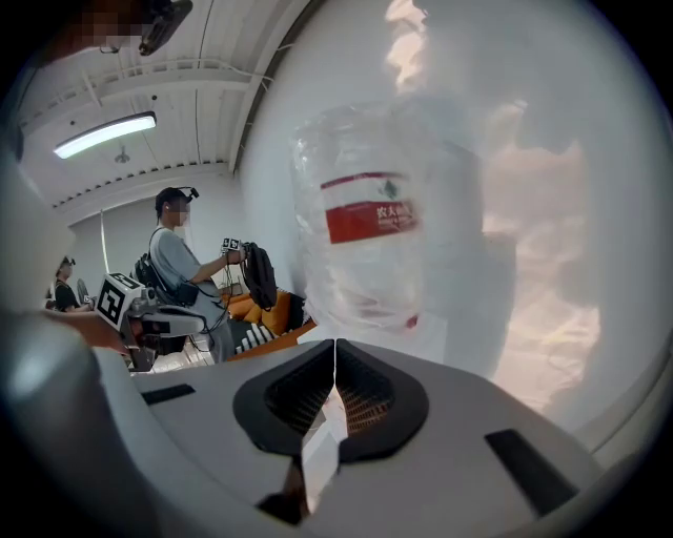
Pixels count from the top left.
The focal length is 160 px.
(1) what's the real distance the surface at x=235, y=152 to the surface at x=237, y=173
Round it. Answer in a sentence.
Solution: The distance is about 0.62 m.
(2) Estimate depth: the surface at x=378, y=263. Round it. Answer in a sentence.
Solution: It's about 0.24 m away.
(3) In terms of depth, which comes first from the camera: the surface at x=235, y=152 or the surface at x=353, y=235? Answer in a sentence.
Solution: I'd say the surface at x=353, y=235.
(4) The surface at x=338, y=190 vs the surface at x=440, y=257: is the first one farther from the camera? (Y/N)
Solution: N
(5) What distance separates the surface at x=313, y=193 from the camera? Round it. Answer in a sentence.
Solution: I'd say 0.26 m.
(6) Depth estimate for the surface at x=237, y=173, please. Round it. Tell me briefly.
Solution: Approximately 2.39 m.
(7) What's the as-the-crow-flies distance from the surface at x=378, y=263 to the surface at x=313, y=193? Round it. Tell me briefly.
Solution: roughly 0.16 m
